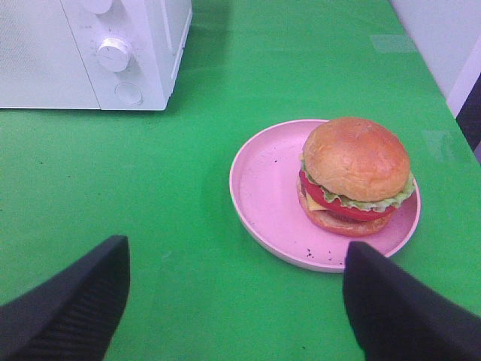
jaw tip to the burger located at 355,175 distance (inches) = 9.8
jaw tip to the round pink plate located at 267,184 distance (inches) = 13.0
